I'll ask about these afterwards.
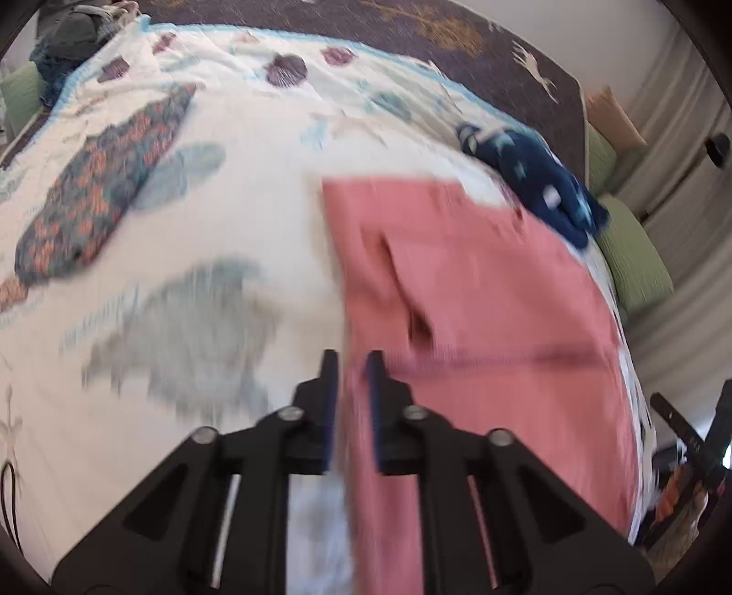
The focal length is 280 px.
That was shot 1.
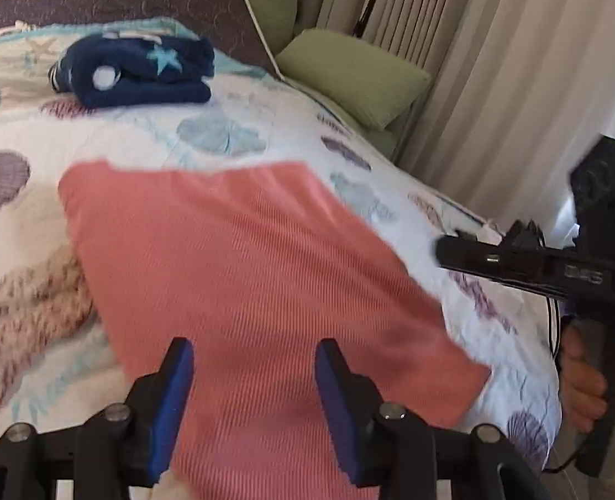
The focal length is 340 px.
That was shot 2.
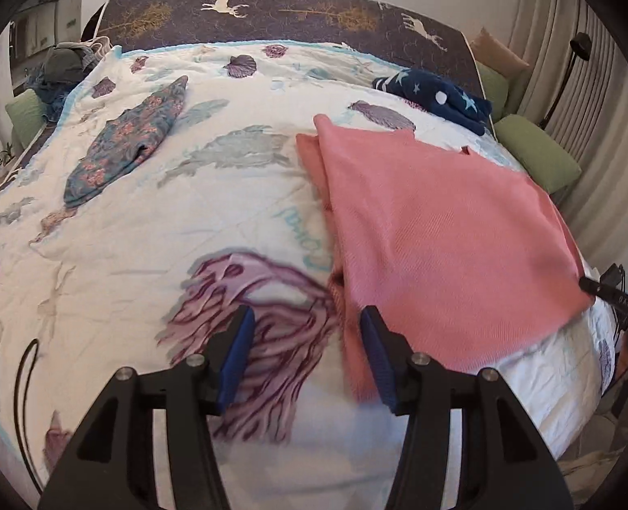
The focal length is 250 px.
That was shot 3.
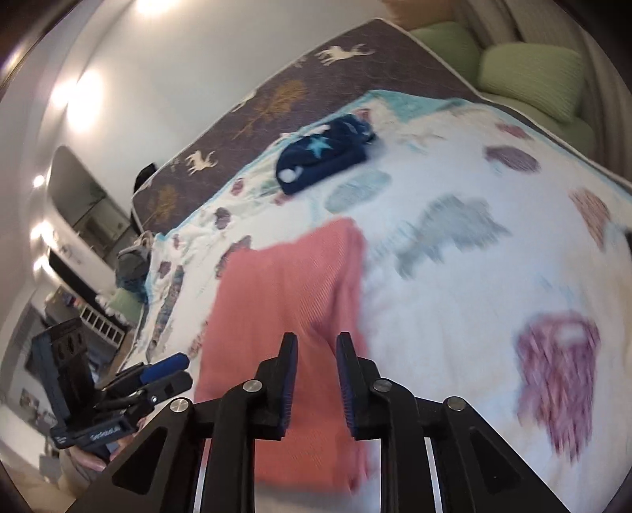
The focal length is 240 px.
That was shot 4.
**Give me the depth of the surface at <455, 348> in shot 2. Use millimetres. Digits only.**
209

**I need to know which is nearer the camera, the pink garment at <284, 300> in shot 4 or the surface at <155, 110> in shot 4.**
pink garment at <284, 300> in shot 4

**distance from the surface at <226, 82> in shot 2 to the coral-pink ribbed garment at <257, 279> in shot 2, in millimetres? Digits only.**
590

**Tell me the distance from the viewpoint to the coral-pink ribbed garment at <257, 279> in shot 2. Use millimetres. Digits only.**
185

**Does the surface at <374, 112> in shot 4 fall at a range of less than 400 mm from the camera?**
no

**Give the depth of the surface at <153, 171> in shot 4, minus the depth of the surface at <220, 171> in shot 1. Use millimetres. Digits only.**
1023

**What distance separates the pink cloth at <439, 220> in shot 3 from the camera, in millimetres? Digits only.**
162

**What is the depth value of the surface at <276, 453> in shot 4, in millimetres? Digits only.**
140

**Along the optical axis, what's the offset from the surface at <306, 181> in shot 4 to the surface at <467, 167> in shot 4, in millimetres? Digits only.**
-161

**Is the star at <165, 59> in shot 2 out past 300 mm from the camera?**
yes

